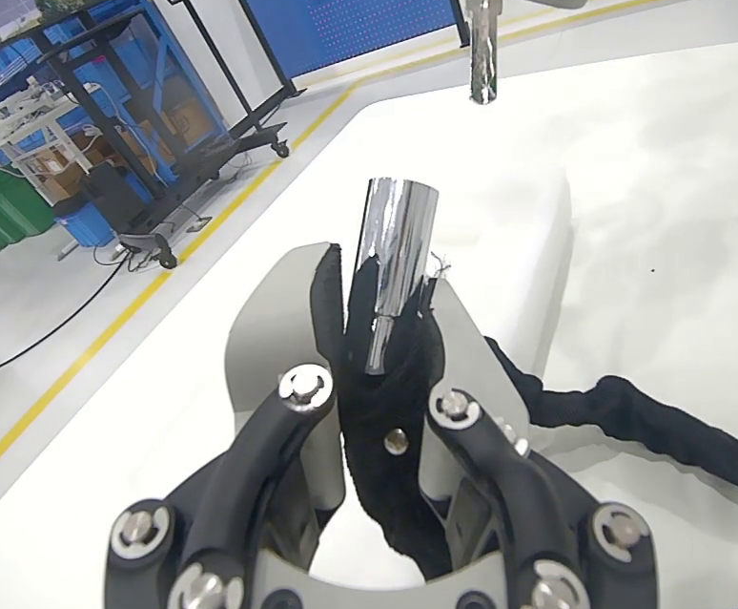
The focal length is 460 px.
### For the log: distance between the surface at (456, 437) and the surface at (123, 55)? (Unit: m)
about 3.23 metres

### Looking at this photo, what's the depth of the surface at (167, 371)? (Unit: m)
about 0.38 metres

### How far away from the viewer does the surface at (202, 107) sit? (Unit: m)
about 3.12 metres

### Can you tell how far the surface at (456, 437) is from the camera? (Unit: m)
about 0.08 metres

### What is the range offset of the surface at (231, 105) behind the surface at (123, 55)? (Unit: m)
about 0.76 metres

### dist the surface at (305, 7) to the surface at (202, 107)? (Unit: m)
about 1.04 metres

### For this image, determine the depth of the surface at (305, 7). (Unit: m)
about 3.19 metres

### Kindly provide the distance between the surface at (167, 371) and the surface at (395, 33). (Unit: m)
about 3.33 metres

